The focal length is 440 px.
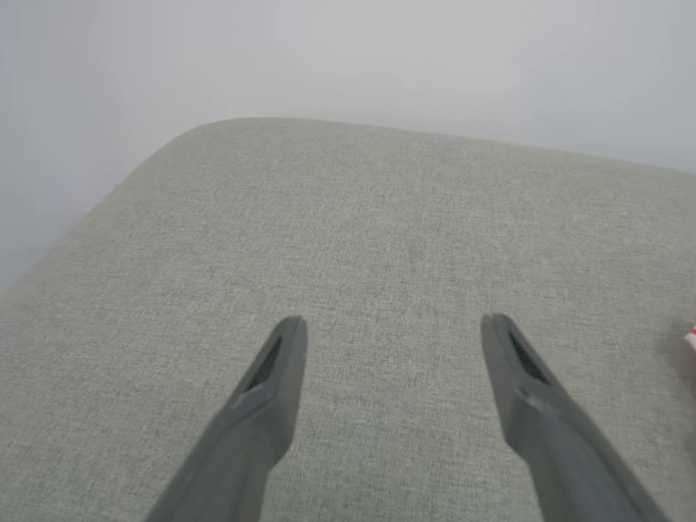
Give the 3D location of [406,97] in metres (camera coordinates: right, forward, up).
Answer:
(0.073, 0.545, 0.207)

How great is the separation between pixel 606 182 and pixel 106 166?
2.221 feet

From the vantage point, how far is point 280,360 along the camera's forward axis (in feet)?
0.279

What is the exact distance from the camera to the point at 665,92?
47.2 cm

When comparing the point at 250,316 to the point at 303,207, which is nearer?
the point at 250,316

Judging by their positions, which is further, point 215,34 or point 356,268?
point 215,34

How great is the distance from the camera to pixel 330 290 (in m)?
0.261

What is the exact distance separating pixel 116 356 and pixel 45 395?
0.118 feet

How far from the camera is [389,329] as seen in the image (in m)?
0.237

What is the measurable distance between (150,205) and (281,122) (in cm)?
17.0

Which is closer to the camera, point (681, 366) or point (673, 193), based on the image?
point (681, 366)

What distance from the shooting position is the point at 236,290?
268 millimetres

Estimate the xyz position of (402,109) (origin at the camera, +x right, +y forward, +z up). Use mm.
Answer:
(68, 555, 195)

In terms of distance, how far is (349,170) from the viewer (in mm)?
367

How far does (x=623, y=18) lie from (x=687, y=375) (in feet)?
1.381

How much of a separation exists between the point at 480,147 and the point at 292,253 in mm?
228

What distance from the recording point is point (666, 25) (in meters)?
0.431

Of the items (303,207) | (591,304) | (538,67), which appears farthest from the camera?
(538,67)

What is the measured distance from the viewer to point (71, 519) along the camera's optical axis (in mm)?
185

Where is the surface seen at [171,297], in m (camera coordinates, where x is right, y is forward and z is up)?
(-0.105, 0.270, -0.021)

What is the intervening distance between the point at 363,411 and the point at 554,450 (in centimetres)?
14.8

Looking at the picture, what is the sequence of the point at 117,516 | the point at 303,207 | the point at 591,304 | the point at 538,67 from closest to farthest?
1. the point at 117,516
2. the point at 591,304
3. the point at 303,207
4. the point at 538,67

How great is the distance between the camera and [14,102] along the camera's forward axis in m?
0.641
